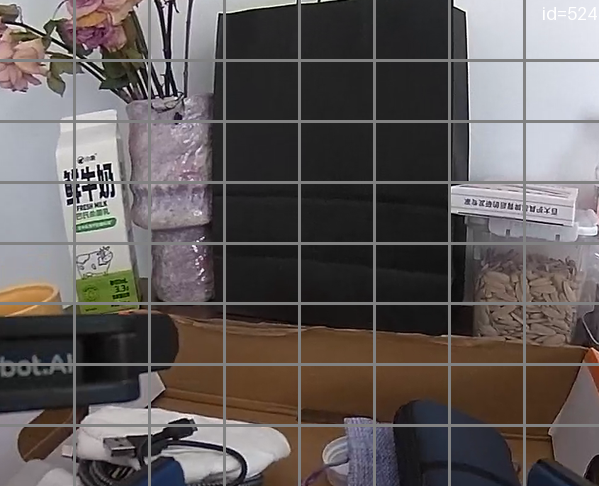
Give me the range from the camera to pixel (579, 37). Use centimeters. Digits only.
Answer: 47.0
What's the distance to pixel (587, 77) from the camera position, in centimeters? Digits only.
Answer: 47.6
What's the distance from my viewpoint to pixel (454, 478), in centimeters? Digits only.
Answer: 20.9
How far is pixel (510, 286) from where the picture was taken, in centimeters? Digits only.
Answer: 43.8
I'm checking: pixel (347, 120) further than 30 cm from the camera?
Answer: yes
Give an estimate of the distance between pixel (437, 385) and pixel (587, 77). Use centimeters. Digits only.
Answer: 37.7
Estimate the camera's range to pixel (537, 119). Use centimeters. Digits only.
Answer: 50.9
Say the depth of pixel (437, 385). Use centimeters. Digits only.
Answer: 32.0
